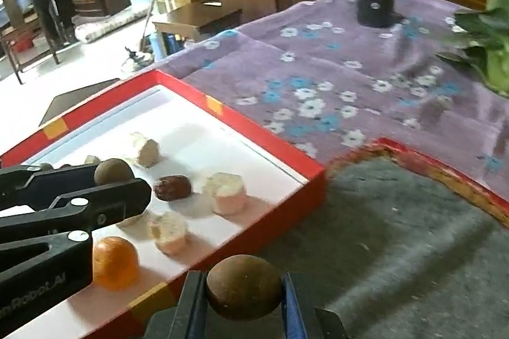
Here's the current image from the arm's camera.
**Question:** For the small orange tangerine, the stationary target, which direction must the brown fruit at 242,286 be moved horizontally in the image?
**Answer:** left

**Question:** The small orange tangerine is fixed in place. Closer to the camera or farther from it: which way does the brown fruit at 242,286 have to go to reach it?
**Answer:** farther

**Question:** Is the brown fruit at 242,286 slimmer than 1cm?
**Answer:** no

